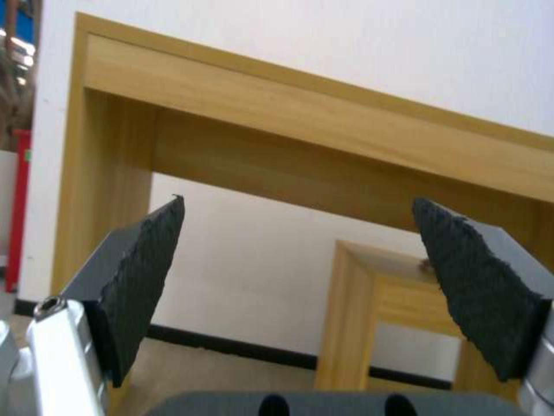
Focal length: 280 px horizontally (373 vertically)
the surface at (287, 240) depth from viewpoint (centimeters): 118.2
depth order the surface at (374, 44) vs the surface at (233, 76) - farther: surface at (374, 44)
viewer distance to the surface at (381, 71) (centimeters): 117.8
viewer distance to the surface at (362, 65) (centimeters): 117.3
the surface at (249, 353) camera depth (centimeters): 121.2
viewer distance to the surface at (399, 342) (centimeters): 121.8
